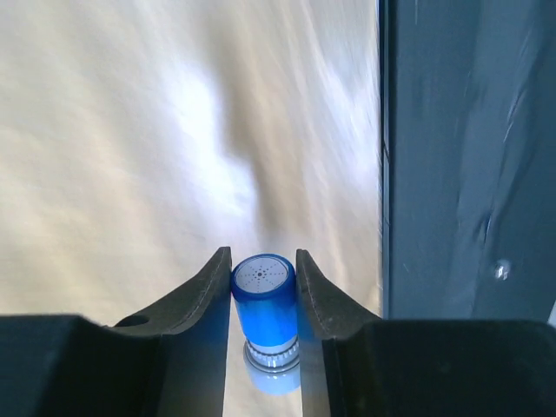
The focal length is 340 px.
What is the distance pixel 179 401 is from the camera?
0.218 ft

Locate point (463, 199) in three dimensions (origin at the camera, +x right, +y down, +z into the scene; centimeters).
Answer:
(11.3, -0.8, 20.8)

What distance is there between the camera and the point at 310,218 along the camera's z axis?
21.1 centimetres

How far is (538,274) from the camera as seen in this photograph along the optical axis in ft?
0.800

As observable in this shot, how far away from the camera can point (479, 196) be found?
20.7 cm

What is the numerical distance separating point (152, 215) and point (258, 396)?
8.12 inches

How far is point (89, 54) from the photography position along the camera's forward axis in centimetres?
15.7

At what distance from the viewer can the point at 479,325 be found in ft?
0.108

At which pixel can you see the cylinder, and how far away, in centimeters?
(262,300), 11.8 centimeters

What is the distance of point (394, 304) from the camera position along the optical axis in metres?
0.255

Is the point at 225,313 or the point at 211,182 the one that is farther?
the point at 211,182

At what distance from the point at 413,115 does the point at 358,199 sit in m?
0.056

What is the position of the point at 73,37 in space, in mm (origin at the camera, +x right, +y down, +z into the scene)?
(-95, -80, 154)

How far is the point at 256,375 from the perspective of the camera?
0.142 metres

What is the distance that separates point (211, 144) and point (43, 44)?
0.087 meters

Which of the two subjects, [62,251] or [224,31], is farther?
[62,251]

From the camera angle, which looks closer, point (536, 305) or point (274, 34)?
point (274, 34)

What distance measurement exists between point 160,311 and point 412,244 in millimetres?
186
